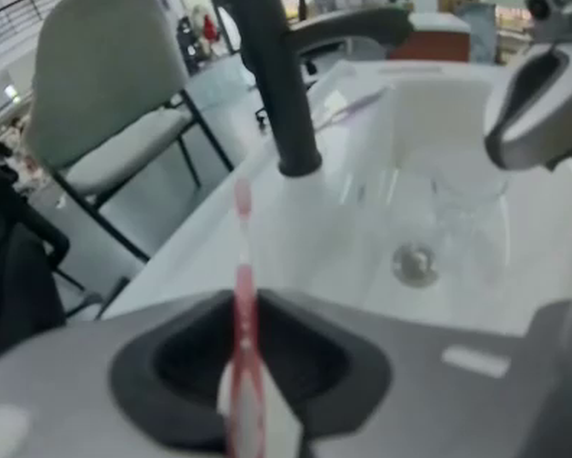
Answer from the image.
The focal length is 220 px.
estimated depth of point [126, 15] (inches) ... 7.9
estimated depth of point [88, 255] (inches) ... 41.1
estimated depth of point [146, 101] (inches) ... 13.6
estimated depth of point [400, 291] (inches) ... 9.8
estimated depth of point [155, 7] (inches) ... 9.5
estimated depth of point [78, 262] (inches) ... 40.1
